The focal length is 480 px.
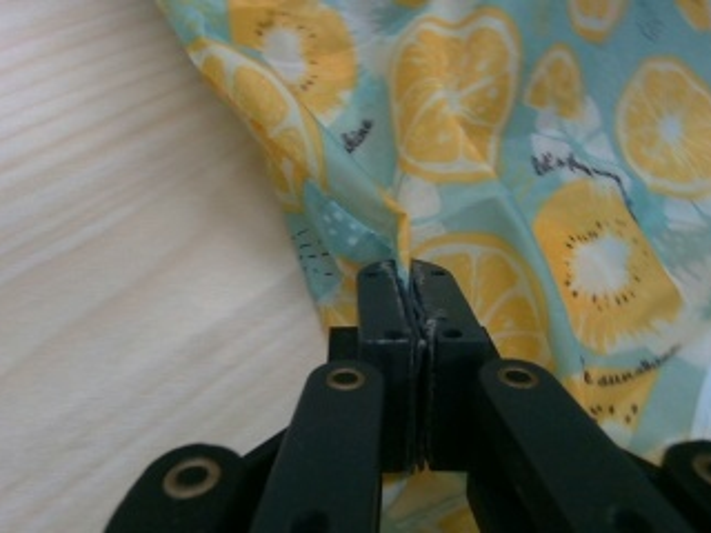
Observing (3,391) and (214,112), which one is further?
(214,112)

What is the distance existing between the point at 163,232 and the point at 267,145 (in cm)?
3.4

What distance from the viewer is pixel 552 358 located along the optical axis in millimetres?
115

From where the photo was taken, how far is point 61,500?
0.093 m

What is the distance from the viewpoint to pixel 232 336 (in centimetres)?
11.4

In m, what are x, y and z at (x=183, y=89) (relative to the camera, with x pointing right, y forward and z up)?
(-0.052, 0.145, 0.053)

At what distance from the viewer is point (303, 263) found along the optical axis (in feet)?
0.359

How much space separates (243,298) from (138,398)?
0.032 meters

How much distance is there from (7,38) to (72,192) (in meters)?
0.057

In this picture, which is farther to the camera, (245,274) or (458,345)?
(245,274)

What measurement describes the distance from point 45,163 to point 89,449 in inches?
2.89

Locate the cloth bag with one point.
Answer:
[578, 167]

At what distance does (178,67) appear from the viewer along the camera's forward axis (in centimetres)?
14.8

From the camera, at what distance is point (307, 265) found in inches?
4.31

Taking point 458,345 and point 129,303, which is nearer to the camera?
point 458,345

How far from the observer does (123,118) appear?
0.443 ft

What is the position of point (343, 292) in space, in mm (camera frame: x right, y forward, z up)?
(-3, 108, -6)

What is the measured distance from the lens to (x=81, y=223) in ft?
0.389
